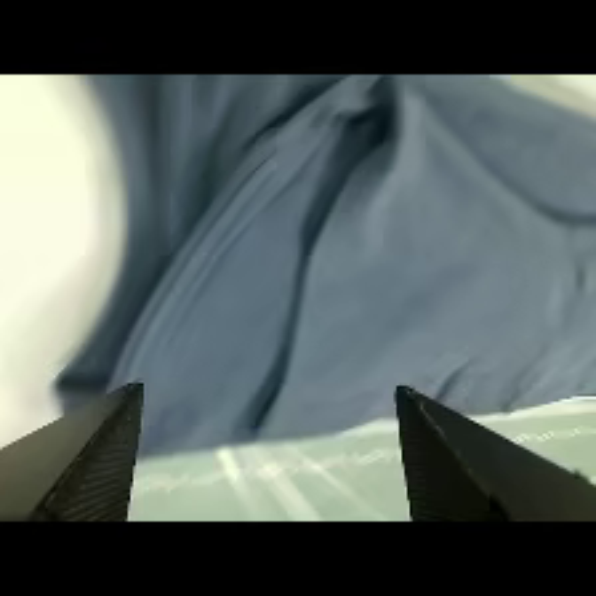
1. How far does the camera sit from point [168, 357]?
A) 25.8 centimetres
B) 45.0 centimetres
A
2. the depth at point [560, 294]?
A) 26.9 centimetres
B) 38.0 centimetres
B
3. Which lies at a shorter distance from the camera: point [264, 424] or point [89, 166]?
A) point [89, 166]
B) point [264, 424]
A
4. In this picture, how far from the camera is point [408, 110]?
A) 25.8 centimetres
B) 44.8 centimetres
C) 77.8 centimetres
A
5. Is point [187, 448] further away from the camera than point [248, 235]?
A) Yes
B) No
A
